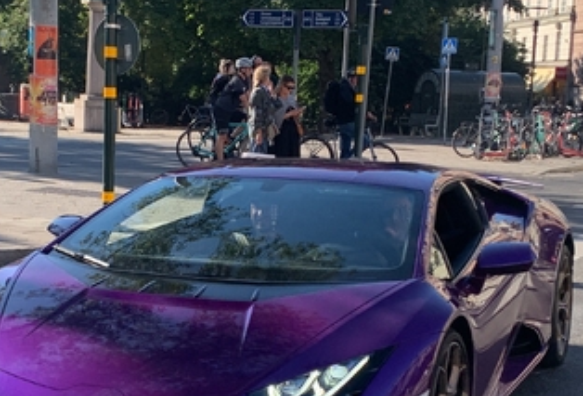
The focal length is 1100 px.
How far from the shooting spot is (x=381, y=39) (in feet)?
129

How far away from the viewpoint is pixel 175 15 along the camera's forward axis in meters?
36.7

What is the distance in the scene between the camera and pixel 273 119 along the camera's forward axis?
52.1 feet

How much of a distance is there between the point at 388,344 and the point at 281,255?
2.80 ft

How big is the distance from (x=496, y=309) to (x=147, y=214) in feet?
5.51

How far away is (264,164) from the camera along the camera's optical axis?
5.46 meters

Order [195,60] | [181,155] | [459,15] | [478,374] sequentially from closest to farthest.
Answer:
[478,374]
[181,155]
[195,60]
[459,15]

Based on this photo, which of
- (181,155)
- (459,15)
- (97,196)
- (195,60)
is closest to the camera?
(97,196)

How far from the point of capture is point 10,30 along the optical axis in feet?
145

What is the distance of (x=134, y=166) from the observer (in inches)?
777

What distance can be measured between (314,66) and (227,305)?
3927cm

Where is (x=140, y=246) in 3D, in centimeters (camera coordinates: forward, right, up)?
(480, -67, -21)

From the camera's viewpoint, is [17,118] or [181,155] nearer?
[181,155]

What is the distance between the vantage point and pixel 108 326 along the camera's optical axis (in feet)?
12.7

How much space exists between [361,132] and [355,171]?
31.2 ft

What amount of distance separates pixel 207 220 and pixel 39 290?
94 cm

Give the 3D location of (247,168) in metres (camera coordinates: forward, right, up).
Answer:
(5.37, -0.21, 0.14)

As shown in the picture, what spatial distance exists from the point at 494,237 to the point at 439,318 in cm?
147

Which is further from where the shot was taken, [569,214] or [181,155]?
[181,155]

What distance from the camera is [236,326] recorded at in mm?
3831

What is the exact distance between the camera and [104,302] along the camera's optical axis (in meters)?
4.08

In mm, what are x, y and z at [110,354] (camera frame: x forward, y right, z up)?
(3691, -615, -529)

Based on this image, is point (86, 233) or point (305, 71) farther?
point (305, 71)
